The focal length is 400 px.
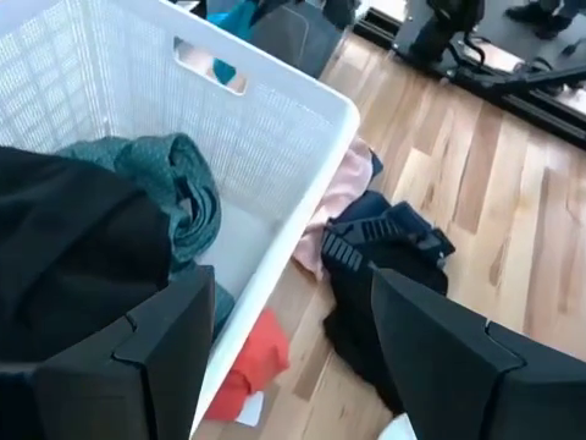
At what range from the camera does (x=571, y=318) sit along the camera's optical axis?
57.4 centimetres

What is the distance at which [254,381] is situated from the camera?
383 millimetres

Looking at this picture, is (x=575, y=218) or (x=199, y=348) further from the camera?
(x=575, y=218)

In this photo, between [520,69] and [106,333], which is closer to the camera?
[106,333]

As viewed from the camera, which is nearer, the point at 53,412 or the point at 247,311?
the point at 53,412

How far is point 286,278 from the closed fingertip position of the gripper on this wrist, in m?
0.381

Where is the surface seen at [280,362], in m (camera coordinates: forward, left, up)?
(0.401, 0.014, -0.145)

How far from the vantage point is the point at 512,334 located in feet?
0.240

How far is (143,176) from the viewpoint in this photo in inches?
17.17

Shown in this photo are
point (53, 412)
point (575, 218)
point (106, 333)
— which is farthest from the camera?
point (575, 218)

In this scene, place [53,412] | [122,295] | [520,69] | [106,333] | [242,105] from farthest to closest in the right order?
[520,69] → [242,105] → [122,295] → [106,333] → [53,412]

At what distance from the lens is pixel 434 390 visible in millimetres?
79

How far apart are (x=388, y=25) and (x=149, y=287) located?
73.5cm

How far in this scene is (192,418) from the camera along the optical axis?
0.084m

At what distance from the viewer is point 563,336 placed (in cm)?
55.5

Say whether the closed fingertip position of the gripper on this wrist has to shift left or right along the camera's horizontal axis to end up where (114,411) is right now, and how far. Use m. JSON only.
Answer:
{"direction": "left", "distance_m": 0.023}

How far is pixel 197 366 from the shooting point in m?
0.086

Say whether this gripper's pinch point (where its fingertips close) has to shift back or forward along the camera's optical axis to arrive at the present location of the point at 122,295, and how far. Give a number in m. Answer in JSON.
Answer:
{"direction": "forward", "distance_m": 0.142}

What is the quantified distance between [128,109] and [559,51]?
318.7 centimetres

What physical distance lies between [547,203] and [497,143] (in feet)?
0.419

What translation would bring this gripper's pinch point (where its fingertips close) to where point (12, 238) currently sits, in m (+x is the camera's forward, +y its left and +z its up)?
(0.129, 0.182, 0.008)

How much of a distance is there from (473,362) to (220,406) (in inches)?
14.20

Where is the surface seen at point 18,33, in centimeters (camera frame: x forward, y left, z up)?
(31.6, 23.3, 15.9)

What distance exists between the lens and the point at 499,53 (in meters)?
0.851

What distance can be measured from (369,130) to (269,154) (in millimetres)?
290

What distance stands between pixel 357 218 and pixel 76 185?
1.161 ft

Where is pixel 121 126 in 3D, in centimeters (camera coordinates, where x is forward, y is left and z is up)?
(48.0, 21.6, 11.7)
